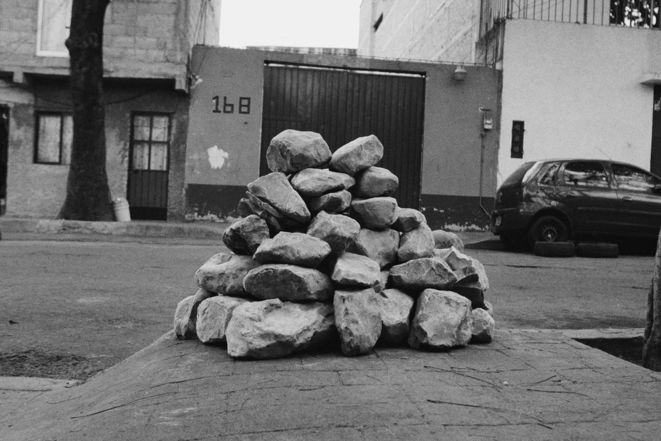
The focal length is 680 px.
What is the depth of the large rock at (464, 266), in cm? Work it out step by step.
Endpoints: (448, 247), (484, 291)
Physical size ≈ 35.2 cm
Apparent size = √((484 − 448)² + (291 − 247)²) = 57 px
Depth = focal length × physical size / apparent size = 680 × 35.2 / 57 = 419.9 cm
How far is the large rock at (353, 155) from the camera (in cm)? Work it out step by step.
Endpoints: (330, 168), (381, 143)
Physical size ≈ 36.5 cm
Apparent size = √((381 − 330)² + (168 − 143)²) = 57 px
Depth = focal length × physical size / apparent size = 680 × 36.5 / 57 = 435.4 cm
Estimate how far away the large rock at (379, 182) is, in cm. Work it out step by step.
Endpoints: (354, 186), (398, 186)
Physical size ≈ 28.5 cm
Apparent size = 398 − 354 = 44 px
Depth = focal length × physical size / apparent size = 680 × 28.5 / 44 = 440.5 cm
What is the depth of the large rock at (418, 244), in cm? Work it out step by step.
Endpoints: (421, 223), (421, 258)
Physical size ≈ 21.7 cm
Apparent size = 258 − 223 = 35 px
Depth = focal length × physical size / apparent size = 680 × 21.7 / 35 = 421.6 cm
